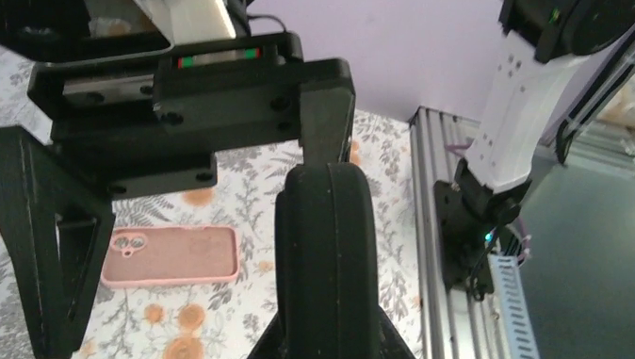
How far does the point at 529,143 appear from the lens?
16.94 inches

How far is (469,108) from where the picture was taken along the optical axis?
83.0 cm

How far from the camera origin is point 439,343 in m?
0.49

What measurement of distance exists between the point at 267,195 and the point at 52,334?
458 millimetres

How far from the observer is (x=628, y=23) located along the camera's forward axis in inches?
11.98

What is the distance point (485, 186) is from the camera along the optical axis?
1.613 feet

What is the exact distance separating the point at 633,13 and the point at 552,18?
2.17 inches

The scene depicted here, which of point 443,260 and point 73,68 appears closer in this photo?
point 73,68

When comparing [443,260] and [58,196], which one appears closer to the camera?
[58,196]

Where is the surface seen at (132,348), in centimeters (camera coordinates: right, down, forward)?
(-18.7, 17.0, 40.9)

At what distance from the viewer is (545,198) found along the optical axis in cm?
72.2

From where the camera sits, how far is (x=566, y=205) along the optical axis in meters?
0.72

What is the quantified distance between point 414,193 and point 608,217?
37.6 cm

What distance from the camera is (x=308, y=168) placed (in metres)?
0.07

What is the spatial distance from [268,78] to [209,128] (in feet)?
0.13

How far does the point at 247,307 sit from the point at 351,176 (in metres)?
0.43

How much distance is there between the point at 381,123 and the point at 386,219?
23.0cm

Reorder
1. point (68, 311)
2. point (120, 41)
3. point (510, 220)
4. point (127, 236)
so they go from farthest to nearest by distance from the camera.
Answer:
1. point (510, 220)
2. point (127, 236)
3. point (68, 311)
4. point (120, 41)

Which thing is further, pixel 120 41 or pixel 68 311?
pixel 68 311

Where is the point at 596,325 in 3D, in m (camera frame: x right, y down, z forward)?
(0.387, 0.202, 0.555)

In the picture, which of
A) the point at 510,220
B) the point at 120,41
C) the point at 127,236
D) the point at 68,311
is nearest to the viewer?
the point at 120,41

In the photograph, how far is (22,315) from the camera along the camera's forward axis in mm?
407

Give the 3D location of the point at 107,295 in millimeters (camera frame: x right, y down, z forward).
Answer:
(-226, 125, 439)
